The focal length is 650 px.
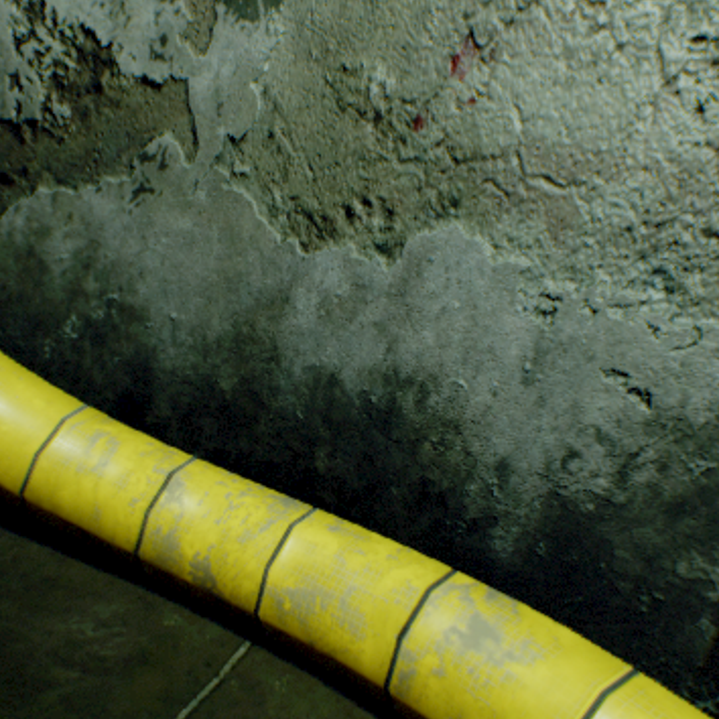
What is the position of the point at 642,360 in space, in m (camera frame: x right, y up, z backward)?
(0.72, -0.01, -1.75)

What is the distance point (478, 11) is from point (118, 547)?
1.95 metres

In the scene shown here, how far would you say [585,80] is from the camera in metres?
1.87

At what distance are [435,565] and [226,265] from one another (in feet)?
4.22

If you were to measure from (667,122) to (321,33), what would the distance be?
1.10 meters

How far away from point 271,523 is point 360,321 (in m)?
0.73

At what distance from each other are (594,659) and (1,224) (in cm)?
250

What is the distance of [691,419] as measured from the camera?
5.42ft

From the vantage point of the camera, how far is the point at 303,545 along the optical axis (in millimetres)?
1856

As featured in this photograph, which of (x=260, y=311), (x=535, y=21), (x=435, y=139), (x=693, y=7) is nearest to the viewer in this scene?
(x=693, y=7)

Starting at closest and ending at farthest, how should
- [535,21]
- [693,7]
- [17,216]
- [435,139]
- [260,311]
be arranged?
[693,7] → [535,21] → [435,139] → [260,311] → [17,216]

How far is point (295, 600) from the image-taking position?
1.79m

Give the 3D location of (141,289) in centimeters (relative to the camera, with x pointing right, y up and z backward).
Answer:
(-83, 25, -245)

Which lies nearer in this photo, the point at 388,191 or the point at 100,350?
the point at 388,191

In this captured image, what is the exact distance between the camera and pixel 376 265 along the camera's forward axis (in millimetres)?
2172

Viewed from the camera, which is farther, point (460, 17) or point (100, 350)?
point (100, 350)

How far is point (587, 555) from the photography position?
69.8 inches

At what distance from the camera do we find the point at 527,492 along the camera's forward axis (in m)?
1.89

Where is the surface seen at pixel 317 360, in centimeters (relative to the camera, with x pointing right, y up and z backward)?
(-15, -1, -225)

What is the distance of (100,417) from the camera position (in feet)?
7.21

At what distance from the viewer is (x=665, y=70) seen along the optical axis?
1772mm

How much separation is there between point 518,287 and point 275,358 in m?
0.86

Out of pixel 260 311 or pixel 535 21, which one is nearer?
pixel 535 21
